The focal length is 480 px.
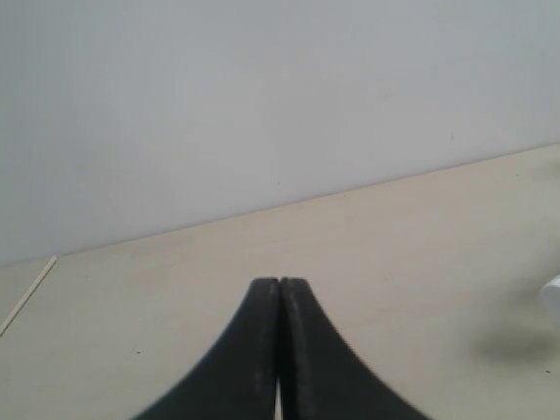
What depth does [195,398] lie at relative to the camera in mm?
69

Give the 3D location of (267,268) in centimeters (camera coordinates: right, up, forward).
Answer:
(-1.4, -6.7, 55.7)

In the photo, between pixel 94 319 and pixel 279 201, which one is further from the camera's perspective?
pixel 279 201

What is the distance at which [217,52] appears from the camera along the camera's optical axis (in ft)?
1.911

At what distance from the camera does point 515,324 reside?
1.294 feet

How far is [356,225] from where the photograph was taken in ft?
1.950

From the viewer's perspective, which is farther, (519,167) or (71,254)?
(71,254)

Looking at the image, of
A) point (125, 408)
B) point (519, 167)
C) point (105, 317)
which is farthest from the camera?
point (519, 167)

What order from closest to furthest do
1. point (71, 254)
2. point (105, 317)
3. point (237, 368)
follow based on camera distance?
point (237, 368) → point (105, 317) → point (71, 254)

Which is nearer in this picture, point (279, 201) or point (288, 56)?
point (288, 56)

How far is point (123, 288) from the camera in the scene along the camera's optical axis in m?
0.599

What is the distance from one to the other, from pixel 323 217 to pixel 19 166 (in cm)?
40.8

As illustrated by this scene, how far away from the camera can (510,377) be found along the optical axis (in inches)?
13.92

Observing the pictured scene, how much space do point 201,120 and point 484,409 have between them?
451mm

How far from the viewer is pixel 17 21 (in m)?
0.551

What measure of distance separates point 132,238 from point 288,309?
647mm

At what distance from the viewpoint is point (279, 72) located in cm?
60.0

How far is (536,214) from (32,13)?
1.973 feet

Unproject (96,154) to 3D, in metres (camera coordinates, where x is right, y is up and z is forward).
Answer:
(-0.243, 0.074, 0.642)

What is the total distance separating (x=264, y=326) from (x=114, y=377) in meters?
0.416

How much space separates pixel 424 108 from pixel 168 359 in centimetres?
43.8

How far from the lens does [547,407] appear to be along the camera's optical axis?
32.6cm

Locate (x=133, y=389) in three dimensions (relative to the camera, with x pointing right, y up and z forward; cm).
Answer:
(-12.8, -15.6, 43.5)
